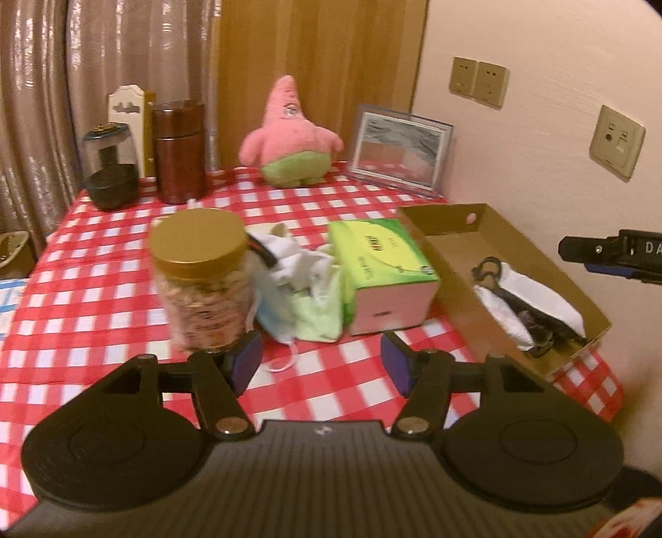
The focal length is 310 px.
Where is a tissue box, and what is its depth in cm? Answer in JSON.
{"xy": [392, 284], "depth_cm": 31.1}
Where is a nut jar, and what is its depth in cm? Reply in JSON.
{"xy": [198, 247], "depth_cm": 24.8}
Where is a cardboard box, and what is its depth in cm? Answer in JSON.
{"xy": [456, 236], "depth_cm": 54.8}
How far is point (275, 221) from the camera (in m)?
0.54
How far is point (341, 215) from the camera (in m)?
0.57
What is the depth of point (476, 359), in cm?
33.0
